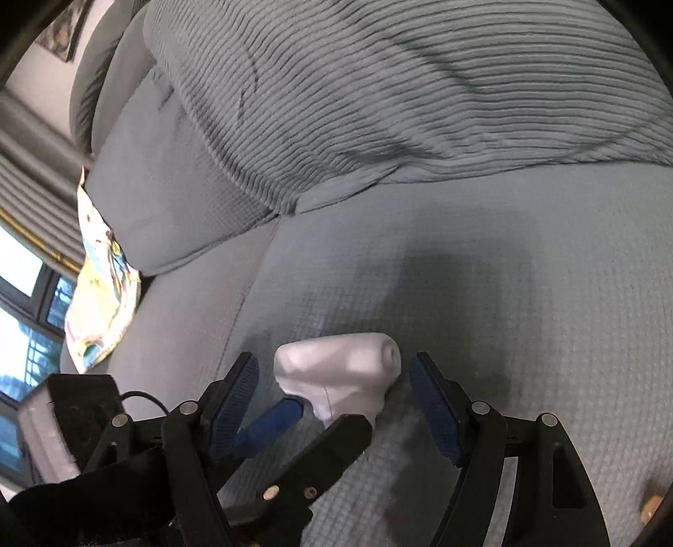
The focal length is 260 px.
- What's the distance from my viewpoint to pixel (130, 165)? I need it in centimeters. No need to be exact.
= 28
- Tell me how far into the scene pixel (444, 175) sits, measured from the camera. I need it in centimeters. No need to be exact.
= 17
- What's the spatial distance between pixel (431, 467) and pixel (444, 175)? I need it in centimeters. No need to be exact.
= 20
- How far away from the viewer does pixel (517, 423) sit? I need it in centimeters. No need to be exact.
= 6
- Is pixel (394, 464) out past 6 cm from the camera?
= Yes
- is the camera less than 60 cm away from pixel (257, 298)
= Yes
